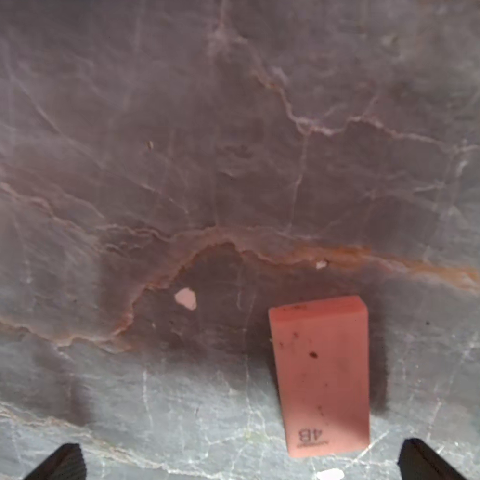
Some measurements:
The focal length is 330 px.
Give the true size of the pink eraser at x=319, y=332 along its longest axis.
4.5 cm
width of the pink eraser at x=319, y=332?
2.4 cm
